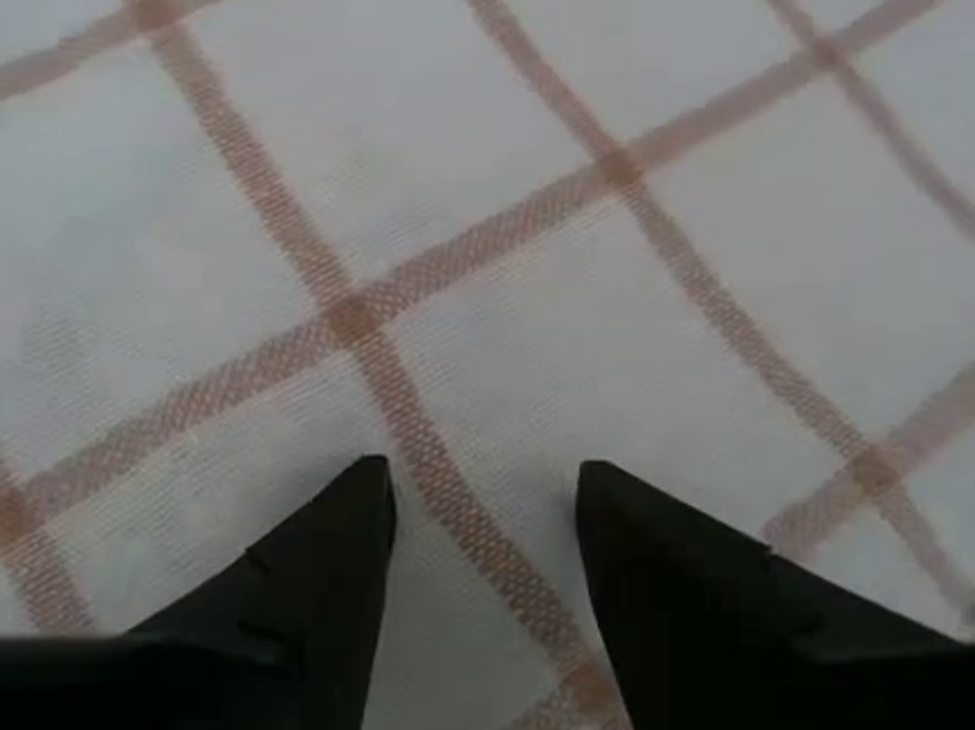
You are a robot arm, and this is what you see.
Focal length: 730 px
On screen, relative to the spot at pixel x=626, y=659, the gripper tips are higher.
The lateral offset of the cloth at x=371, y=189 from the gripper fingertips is 0.019 m to the left.
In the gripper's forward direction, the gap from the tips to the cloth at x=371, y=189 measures 0.031 m.
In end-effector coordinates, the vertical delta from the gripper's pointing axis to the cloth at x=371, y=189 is 0.043 m up.
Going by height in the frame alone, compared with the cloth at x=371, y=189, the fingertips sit lower.
